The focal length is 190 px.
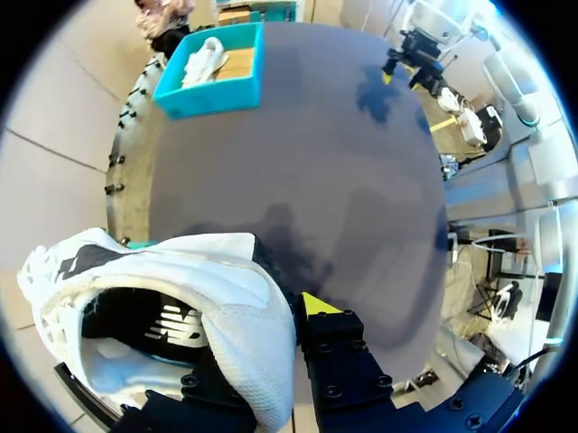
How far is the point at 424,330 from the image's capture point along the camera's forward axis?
47.1 cm

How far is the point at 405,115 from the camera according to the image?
1.725 feet

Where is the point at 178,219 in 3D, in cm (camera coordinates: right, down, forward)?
(-30.4, -0.4, 47.0)

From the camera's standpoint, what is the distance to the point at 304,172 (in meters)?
0.492

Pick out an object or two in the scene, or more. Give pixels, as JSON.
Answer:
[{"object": "sneaker", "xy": [181, 308]}]

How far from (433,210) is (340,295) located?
1.383 feet

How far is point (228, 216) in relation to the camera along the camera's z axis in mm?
476

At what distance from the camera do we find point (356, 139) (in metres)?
0.507

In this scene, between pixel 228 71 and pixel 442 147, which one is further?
pixel 442 147

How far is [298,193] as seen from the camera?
1.599 ft

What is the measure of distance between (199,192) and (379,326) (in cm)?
65.6

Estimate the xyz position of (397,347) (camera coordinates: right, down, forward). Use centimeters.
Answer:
(37.6, 43.4, 46.4)

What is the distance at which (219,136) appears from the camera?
0.492 metres

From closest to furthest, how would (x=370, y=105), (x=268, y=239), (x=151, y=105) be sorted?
(x=268, y=239)
(x=370, y=105)
(x=151, y=105)

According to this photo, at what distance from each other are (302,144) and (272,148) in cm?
8.5

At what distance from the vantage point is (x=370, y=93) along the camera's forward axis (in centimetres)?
52.6

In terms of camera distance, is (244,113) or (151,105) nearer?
(244,113)

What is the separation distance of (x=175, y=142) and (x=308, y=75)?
1.638ft
